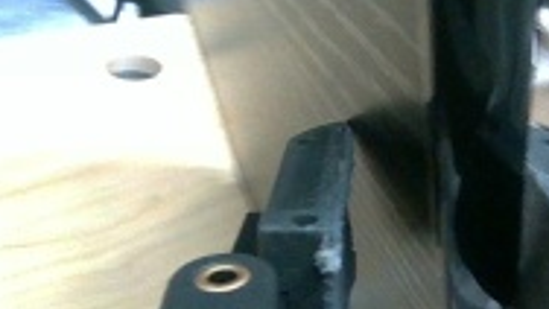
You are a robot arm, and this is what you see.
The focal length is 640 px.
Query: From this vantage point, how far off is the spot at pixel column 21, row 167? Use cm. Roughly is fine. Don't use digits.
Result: forty-three centimetres
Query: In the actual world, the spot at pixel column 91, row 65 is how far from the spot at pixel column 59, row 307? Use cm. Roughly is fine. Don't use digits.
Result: twenty-six centimetres
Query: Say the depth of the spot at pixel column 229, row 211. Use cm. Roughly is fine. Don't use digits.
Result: forty-one centimetres
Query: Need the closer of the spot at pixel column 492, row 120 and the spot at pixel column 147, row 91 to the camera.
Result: the spot at pixel column 492, row 120
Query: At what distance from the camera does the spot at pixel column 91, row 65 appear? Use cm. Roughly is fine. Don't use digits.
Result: fifty-five centimetres
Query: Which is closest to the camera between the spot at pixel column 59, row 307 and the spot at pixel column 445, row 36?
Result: the spot at pixel column 445, row 36
